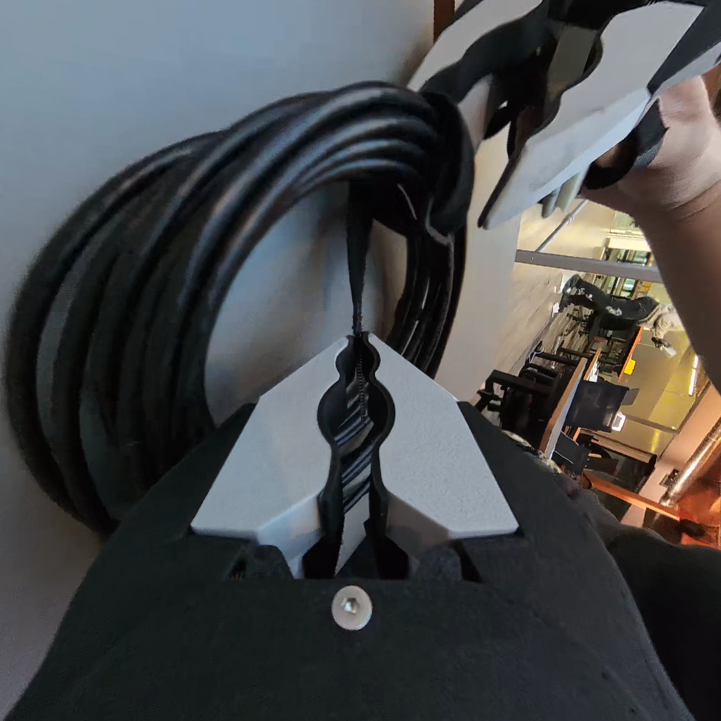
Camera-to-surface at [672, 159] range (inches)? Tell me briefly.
I'd say 7.5 in.
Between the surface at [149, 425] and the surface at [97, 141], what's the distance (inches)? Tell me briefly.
They're about 2.8 in apart.
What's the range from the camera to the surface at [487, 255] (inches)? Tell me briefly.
Estimated at 12.2 in.
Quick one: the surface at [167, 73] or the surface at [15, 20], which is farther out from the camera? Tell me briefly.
The surface at [167, 73] is farther.
